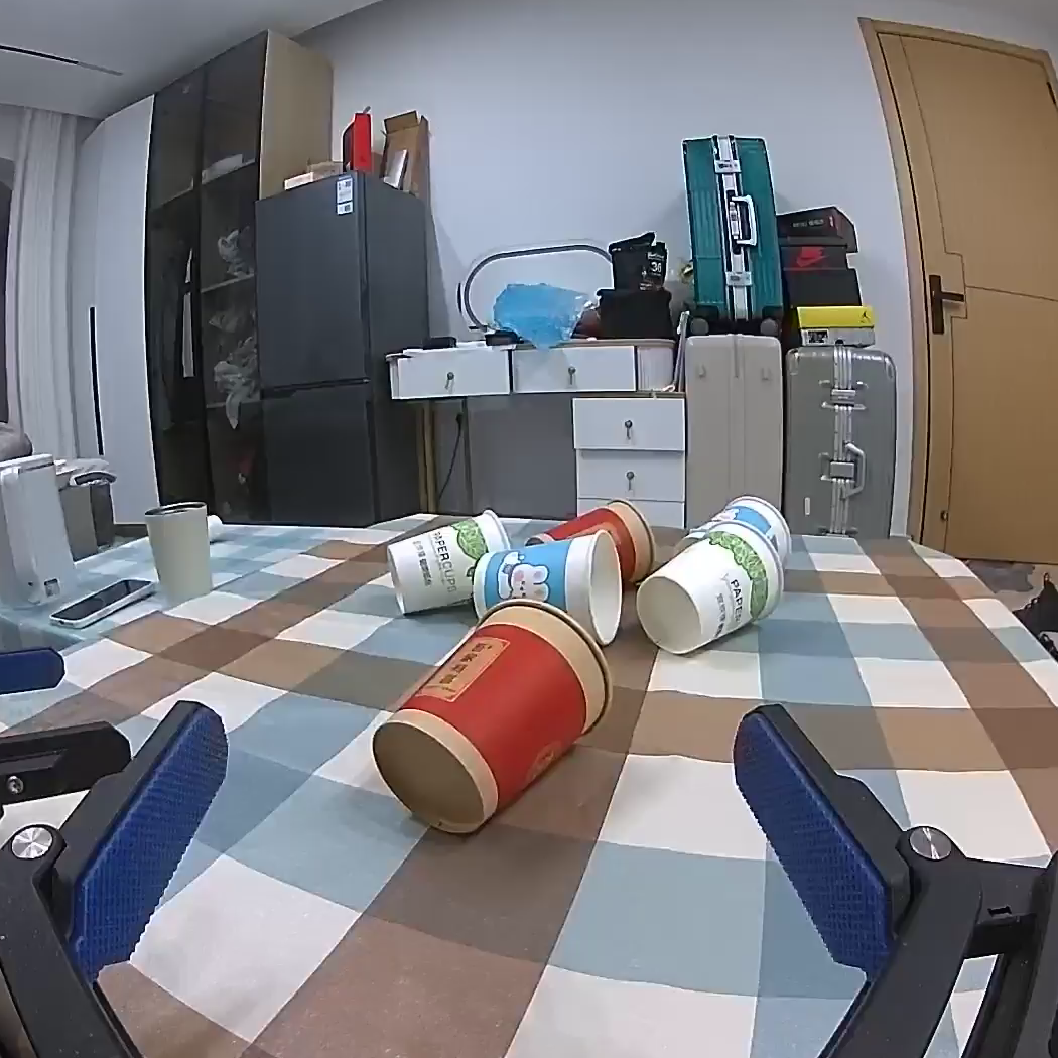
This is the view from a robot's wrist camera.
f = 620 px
A vertical line sweeps across the photo from left to right. Which does it reach last, the phone near (107, 601) or the red cup near (527, 682)?
The red cup
If I put my fingers on the right side of the phone near (107, 601), from the camera's view, are they between the phone near (107, 601) and the red cup near (527, 682)?
Yes
A robot must reject the incorrect claim about distance to the camera. Which does it reject: the red cup near (527, 682) is nearer or the phone near (107, 601) is nearer?
The phone is nearer
